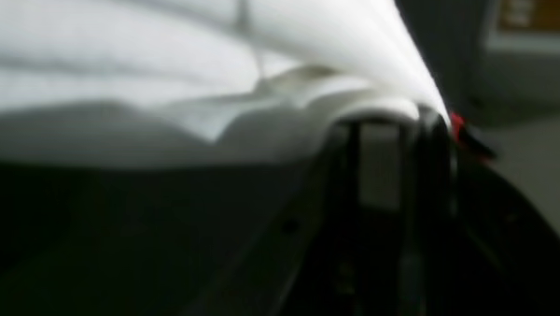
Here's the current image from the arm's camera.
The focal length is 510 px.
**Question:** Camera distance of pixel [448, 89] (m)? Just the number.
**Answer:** 0.537

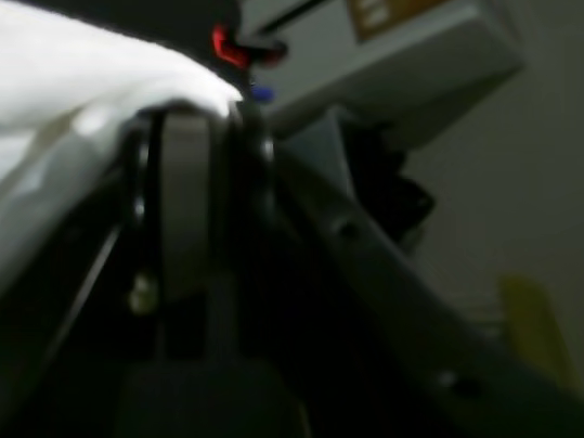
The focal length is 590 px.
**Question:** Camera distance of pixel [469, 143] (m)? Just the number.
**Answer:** 1.955

